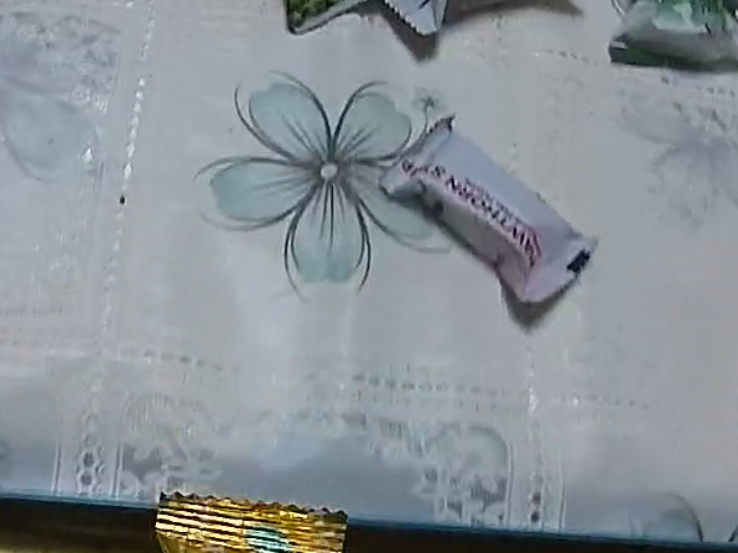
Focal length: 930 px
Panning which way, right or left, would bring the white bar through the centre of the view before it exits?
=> right
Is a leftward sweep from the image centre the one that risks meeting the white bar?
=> no
